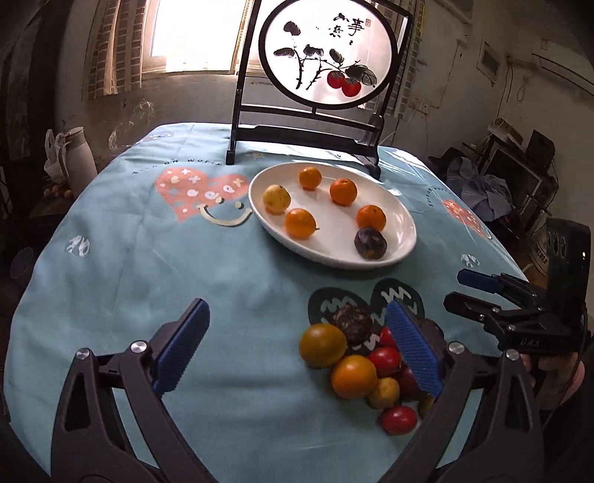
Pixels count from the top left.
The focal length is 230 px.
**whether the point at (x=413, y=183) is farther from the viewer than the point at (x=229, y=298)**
yes

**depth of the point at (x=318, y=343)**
The depth is 16.2 centimeters.

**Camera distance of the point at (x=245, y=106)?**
Estimated at 41.6 centimeters.

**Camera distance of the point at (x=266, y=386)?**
About 15.4 centimeters.

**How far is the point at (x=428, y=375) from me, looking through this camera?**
Around 6.3 centimeters.

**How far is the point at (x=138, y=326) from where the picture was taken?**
Roughly 15.8 centimeters.

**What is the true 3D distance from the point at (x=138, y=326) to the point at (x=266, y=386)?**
They're about 12.5 centimeters apart.

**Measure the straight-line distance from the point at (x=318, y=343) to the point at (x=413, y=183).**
Estimated: 51.3 centimeters.

